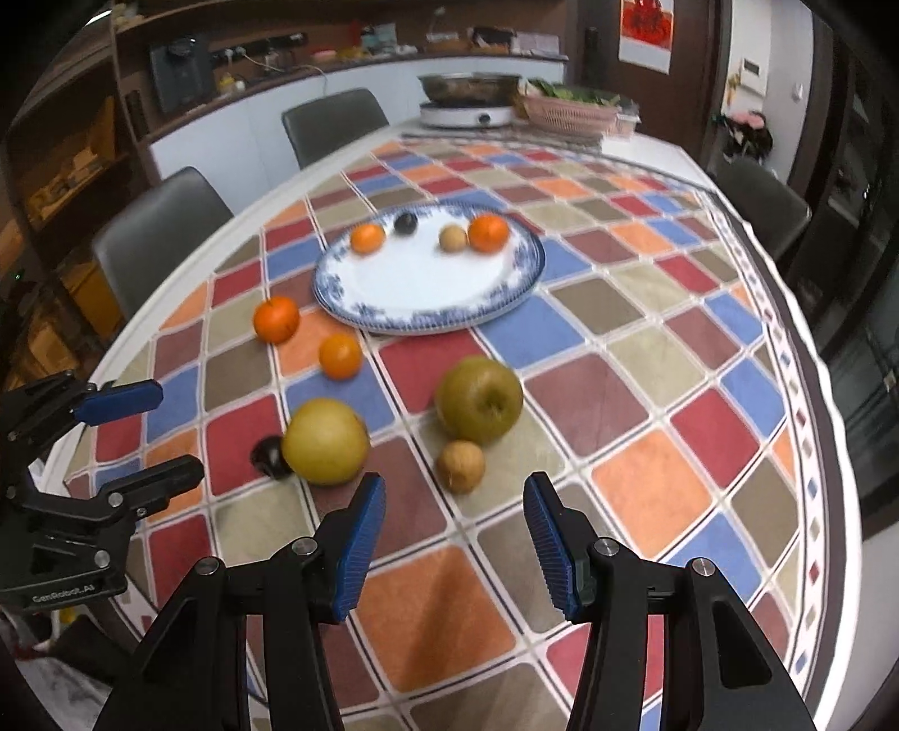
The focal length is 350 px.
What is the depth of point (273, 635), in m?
0.047
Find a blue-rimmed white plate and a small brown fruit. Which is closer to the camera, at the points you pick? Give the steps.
Blue-rimmed white plate: at (426, 287), depth ~ 28.9 cm
Small brown fruit: at (461, 465), depth ~ 17.3 cm
Comparison: 17.3 < 28.9
Closer: small brown fruit
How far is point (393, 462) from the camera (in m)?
0.200
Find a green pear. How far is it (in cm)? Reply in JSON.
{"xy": [478, 398], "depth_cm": 17.6}
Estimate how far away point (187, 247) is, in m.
0.619
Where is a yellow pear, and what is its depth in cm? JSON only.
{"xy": [324, 441], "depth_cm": 16.5}
